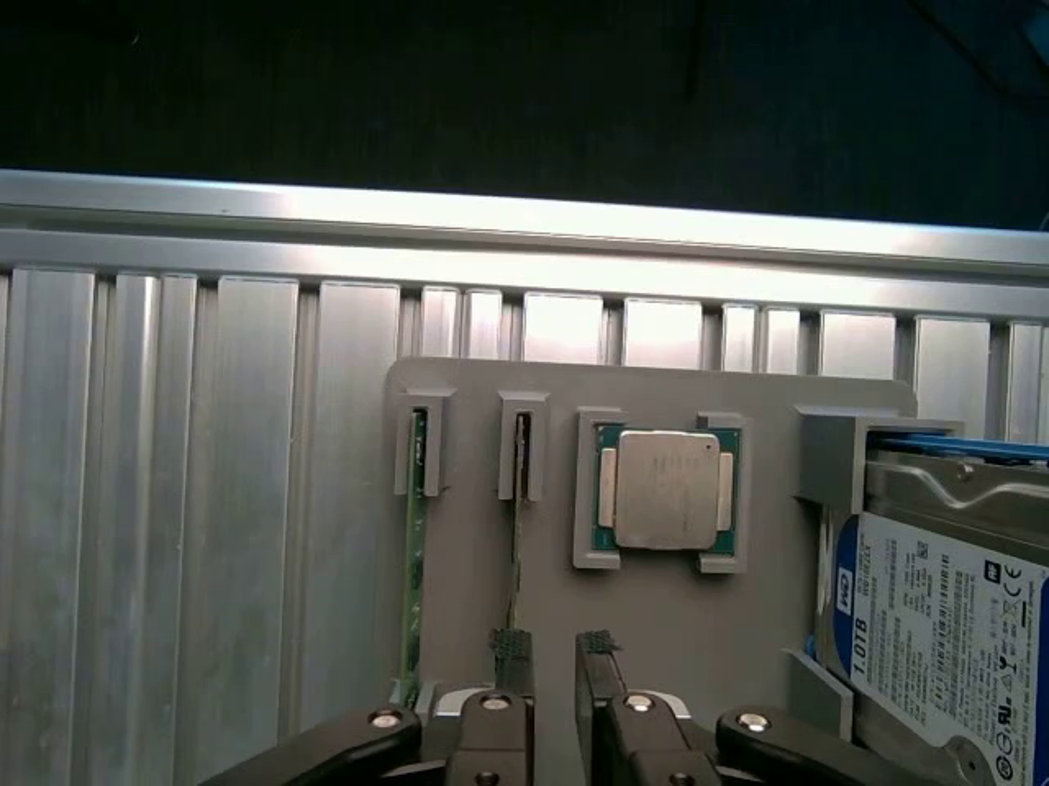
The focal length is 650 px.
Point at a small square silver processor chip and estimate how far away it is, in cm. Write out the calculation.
Position in the image: (664, 467)
Endpoints: (665, 549), (668, 431)
Span in the image = √((668 − 665)² + (549 − 431)²) = 118 px
Real span ≈ 4.3 cm
Distance from the camera = focal length × real span / span in the image = 650 × 4.3 / 118 = 23.7 cm
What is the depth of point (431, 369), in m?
0.247
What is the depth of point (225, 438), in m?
0.246
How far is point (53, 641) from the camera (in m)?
0.242
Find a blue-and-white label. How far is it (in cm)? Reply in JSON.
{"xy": [941, 629], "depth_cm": 17.7}
